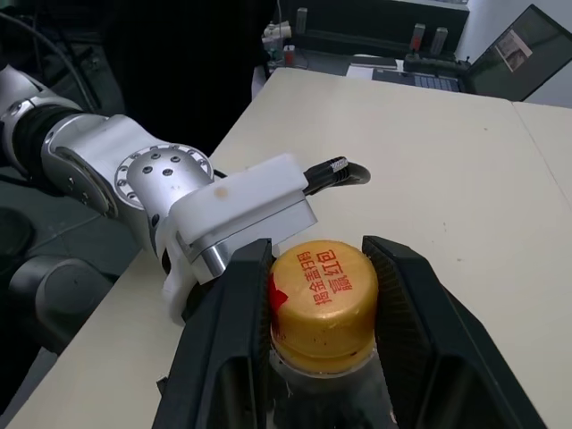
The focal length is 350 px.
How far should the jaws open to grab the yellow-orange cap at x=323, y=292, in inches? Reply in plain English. Close to 0.9 inches.
